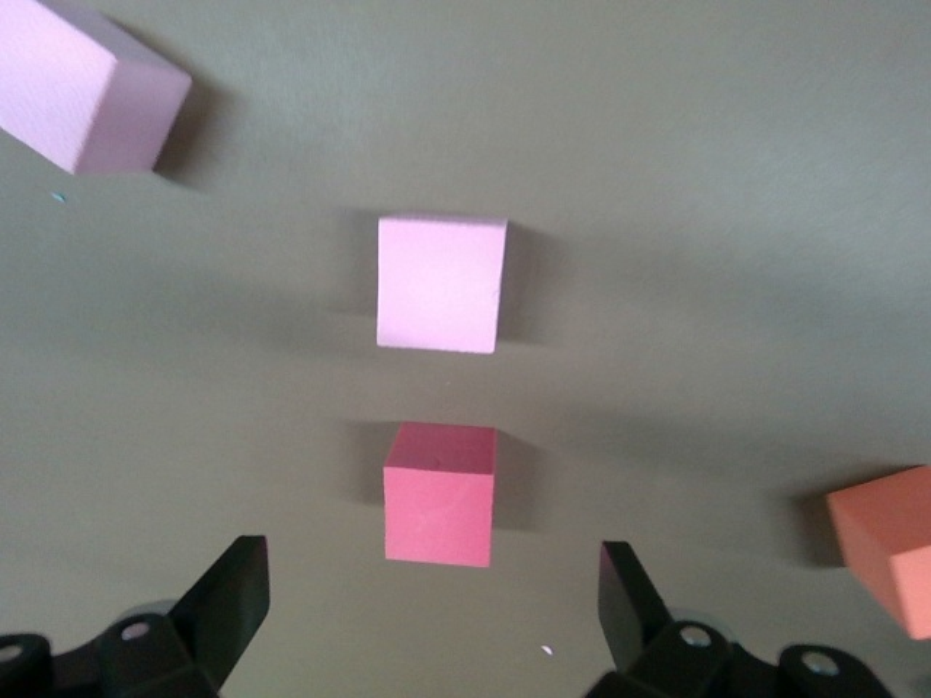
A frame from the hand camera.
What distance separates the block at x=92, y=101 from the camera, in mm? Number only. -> 253
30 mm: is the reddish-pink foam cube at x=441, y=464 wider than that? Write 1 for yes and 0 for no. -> 1
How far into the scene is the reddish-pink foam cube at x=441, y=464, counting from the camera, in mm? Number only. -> 309
